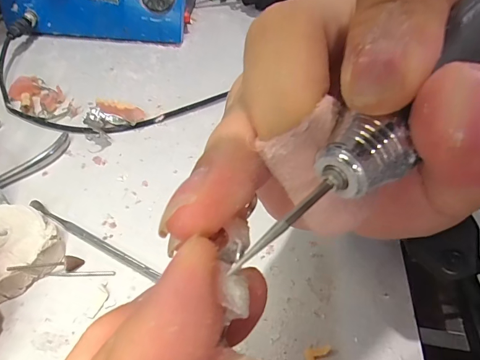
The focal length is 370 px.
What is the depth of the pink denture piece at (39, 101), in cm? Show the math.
Opposite edges: (10, 85), (78, 114)
Real size ≈ 7.3 cm
Size in pixels = √((78 - 10)² + (114 - 85)²) = 74 px
Depth = focal length · real size / size in pixels = 370 · 7.3 / 74 = 36.5 cm
